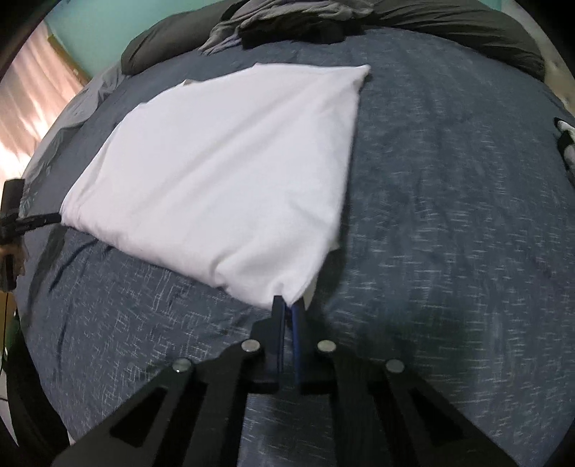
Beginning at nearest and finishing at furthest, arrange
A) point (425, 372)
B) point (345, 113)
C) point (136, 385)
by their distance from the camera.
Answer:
point (425, 372)
point (136, 385)
point (345, 113)

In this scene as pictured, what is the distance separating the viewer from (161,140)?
0.240 m

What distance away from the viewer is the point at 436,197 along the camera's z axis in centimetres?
14.3

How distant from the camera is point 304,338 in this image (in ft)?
0.270

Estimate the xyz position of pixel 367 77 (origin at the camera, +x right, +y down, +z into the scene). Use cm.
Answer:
(11.2, -23.6, 22.8)

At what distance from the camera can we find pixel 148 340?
147 mm

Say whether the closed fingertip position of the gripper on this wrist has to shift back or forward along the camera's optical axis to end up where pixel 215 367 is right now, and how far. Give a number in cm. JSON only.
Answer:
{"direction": "back", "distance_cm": 6.7}

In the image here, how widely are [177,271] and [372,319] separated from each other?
147 millimetres

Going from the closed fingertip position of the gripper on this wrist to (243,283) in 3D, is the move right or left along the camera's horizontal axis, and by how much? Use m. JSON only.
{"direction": "left", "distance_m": 0.029}

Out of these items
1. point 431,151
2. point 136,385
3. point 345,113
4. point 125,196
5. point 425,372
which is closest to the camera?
point 425,372

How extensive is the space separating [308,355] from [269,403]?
0.241ft

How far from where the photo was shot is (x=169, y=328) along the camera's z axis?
0.495 ft

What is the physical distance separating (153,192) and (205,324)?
14.4cm

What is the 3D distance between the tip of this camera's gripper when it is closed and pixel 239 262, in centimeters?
4.1

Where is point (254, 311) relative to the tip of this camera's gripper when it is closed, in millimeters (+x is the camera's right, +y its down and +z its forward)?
(-23, 7, 15)

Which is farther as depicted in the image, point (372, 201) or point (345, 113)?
point (345, 113)

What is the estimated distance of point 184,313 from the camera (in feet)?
0.508

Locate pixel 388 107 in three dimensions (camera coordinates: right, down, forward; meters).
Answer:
(0.114, -0.156, 0.193)

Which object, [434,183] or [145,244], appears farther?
[145,244]

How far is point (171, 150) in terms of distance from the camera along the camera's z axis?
22.0cm

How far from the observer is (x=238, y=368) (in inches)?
2.49

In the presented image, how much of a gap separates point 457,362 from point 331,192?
0.143m

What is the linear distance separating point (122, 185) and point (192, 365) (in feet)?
0.895

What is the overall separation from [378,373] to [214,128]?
261 mm

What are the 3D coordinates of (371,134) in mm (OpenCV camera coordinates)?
(80, -106, 181)

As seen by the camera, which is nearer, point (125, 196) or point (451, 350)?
point (451, 350)

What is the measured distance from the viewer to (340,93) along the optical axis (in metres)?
0.190
